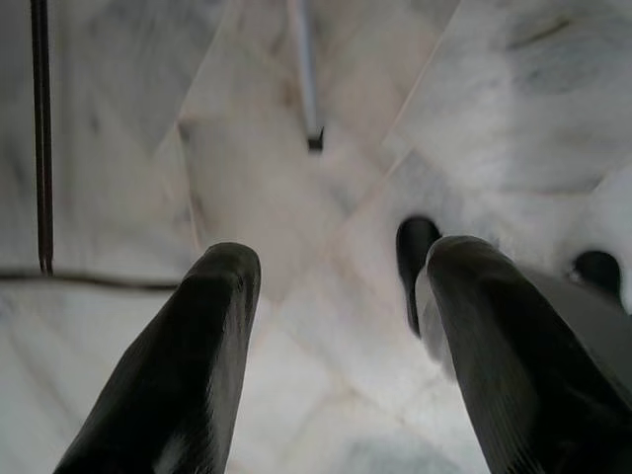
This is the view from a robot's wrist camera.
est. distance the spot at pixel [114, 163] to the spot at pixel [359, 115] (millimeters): 422
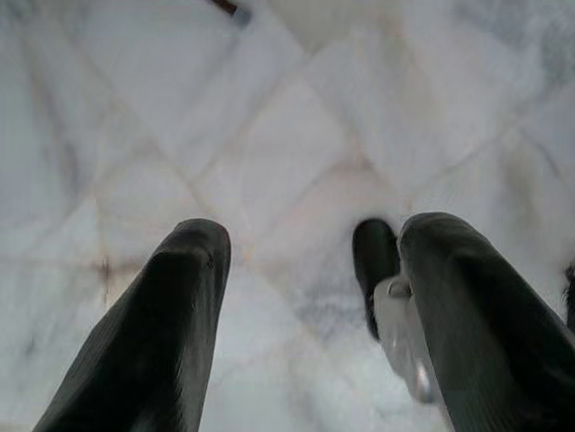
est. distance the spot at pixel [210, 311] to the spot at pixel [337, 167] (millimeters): 578
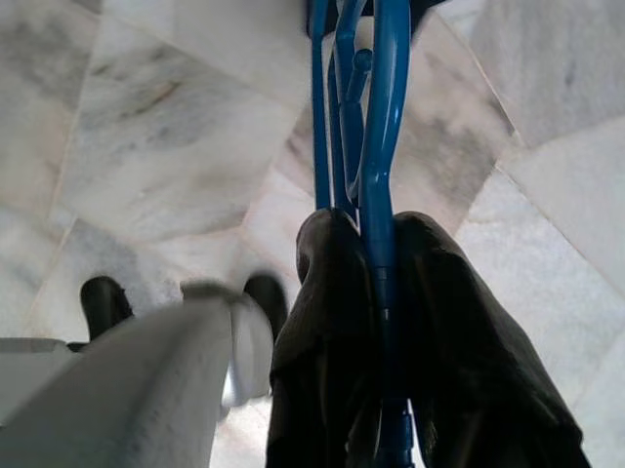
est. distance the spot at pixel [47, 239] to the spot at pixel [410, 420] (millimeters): 714
